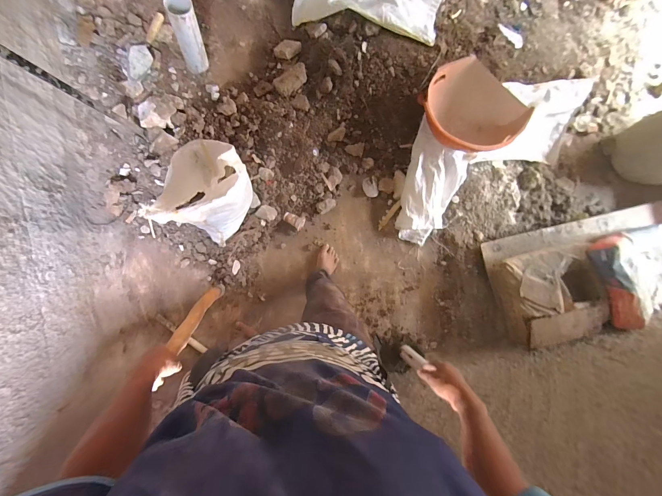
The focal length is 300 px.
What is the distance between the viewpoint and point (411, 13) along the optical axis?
1200 mm

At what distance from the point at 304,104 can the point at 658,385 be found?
1.539 m

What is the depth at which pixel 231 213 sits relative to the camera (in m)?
1.046

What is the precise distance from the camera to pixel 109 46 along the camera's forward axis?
1110 millimetres

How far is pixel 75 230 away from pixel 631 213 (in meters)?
2.428

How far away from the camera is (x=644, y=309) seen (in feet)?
3.922

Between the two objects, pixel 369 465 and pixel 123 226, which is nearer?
pixel 369 465

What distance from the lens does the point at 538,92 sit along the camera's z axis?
1.318m

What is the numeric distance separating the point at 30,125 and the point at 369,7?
1228mm

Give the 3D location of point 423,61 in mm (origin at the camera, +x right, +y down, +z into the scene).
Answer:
(383, -777, 1236)

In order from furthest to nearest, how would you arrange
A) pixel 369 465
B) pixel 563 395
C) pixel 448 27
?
pixel 448 27 > pixel 563 395 > pixel 369 465

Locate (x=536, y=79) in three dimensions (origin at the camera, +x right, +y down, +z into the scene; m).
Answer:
(0.930, -0.764, 1.344)

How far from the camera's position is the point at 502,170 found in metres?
1.388

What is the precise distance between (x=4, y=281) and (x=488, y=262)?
1623 mm

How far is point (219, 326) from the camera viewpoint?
1.288m

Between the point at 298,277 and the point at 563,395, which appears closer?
the point at 563,395

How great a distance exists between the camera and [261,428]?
0.239 metres

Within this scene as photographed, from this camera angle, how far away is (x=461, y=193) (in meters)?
1.386

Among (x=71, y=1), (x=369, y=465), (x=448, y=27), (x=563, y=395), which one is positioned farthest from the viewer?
(x=448, y=27)

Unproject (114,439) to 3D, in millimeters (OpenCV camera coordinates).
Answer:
(-296, 263, 407)

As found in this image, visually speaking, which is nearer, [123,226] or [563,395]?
[563,395]

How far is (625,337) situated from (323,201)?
1.350 metres

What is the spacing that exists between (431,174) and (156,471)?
132.5cm
